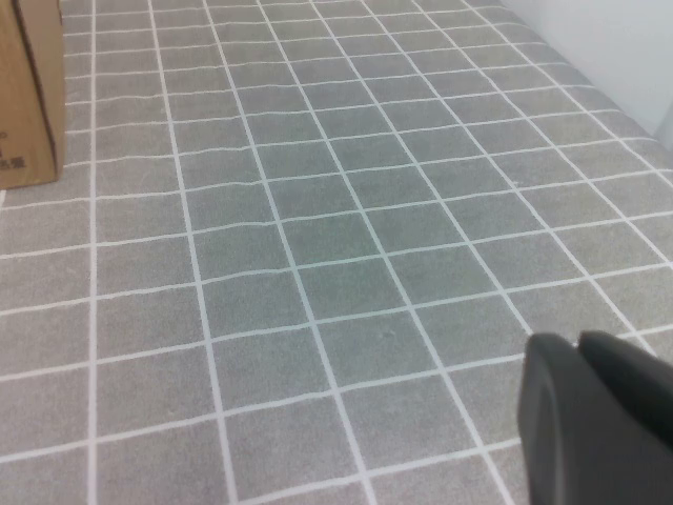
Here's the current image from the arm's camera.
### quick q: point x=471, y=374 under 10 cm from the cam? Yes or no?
No

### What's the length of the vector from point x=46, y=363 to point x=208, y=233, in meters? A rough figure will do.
Around 0.12 m

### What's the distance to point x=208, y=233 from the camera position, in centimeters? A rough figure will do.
Around 37 cm

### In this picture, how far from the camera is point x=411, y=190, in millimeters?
Around 419 mm

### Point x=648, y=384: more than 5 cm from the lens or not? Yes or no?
Yes

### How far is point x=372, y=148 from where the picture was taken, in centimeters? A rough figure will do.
Around 46 cm

